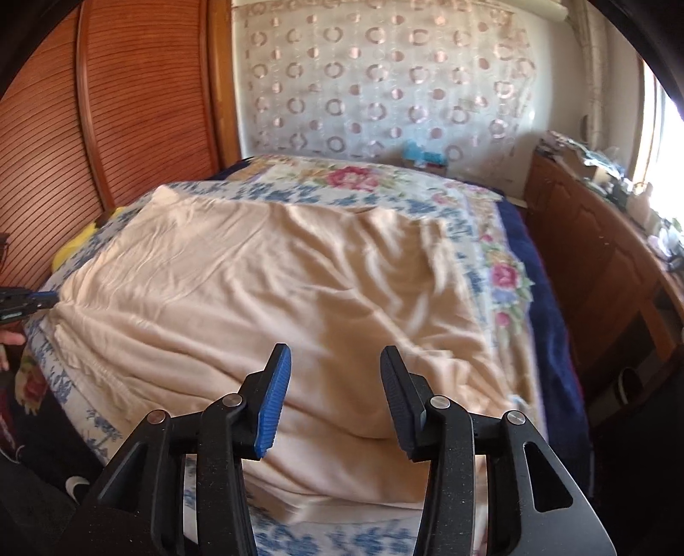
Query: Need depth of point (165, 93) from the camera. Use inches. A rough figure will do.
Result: Around 29 inches
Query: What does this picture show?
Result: A bedroom seen from behind an open black gripper, with a peach-coloured cloth spread over a floral-patterned bed, wooden furniture on both sides and a patterned curtain at the back.
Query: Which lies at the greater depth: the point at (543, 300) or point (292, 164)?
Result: Point (292, 164)
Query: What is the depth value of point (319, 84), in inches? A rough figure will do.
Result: Around 63 inches
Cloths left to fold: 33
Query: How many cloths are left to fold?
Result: There are 33 cloths left to fold.
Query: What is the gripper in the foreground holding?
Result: Nothing; its jaws are open and empty.
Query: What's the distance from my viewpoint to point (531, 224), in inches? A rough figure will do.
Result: Around 59 inches
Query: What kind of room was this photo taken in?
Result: It was taken in a bedroom.
